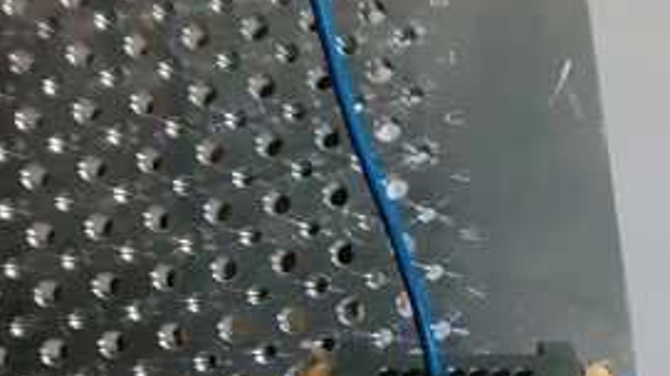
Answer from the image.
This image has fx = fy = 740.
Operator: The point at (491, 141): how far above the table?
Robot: 0.0 cm
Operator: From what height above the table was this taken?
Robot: 25.3 cm
